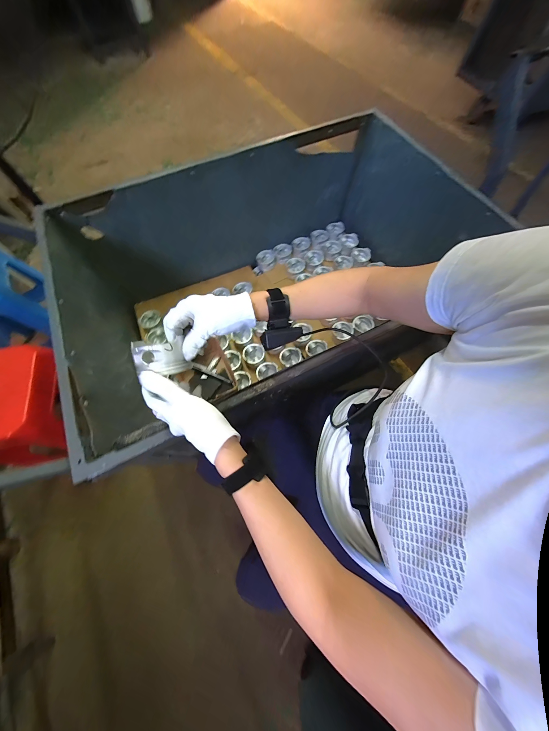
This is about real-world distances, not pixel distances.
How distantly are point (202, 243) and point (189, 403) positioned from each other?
80.7 cm

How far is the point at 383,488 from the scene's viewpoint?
246mm

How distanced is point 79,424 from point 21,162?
247.2cm

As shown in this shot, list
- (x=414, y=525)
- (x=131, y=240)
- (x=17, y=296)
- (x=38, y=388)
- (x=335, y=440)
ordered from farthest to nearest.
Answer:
(x=17, y=296)
(x=131, y=240)
(x=38, y=388)
(x=335, y=440)
(x=414, y=525)

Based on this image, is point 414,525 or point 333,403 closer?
point 414,525

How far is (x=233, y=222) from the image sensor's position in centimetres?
91.5

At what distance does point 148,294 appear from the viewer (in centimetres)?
98.2

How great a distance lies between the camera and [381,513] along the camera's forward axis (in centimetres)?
24.3

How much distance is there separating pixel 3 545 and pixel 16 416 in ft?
2.016

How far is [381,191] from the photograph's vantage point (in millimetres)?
969

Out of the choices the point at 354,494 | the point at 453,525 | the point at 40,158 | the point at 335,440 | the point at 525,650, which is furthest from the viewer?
the point at 40,158

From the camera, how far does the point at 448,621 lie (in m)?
0.172

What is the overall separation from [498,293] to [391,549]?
238 mm

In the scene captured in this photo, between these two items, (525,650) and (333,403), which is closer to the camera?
(525,650)

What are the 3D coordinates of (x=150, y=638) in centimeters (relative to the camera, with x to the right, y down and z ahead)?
(-44.2, 97.7, 85.0)

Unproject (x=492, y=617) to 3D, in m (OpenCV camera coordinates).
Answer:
(0.138, 0.159, 0.150)

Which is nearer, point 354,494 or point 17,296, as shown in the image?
point 354,494

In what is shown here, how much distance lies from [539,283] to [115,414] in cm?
75.6

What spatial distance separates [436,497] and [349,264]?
3.276ft

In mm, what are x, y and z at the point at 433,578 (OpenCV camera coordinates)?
(124, 166, 186)

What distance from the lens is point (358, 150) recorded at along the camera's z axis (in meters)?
0.854

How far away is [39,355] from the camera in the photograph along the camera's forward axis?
27.33 inches

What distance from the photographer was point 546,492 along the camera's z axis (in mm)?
136
